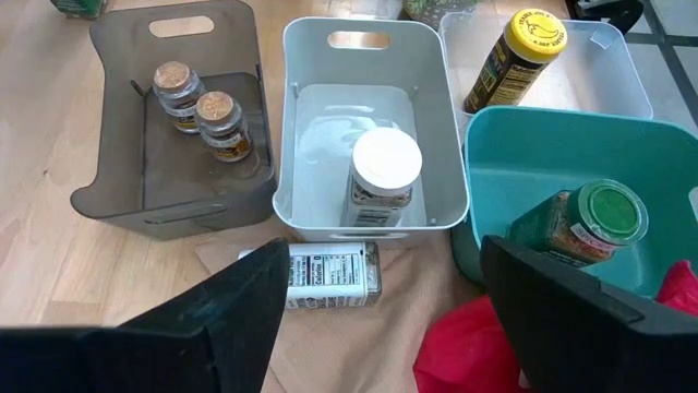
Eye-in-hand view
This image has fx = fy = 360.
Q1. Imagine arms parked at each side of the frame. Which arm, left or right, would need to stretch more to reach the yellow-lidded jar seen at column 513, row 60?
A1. left

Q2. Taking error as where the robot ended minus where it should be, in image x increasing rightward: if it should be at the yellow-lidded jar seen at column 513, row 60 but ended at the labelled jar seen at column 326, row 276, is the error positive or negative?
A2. negative

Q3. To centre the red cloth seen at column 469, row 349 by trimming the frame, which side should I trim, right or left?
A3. left

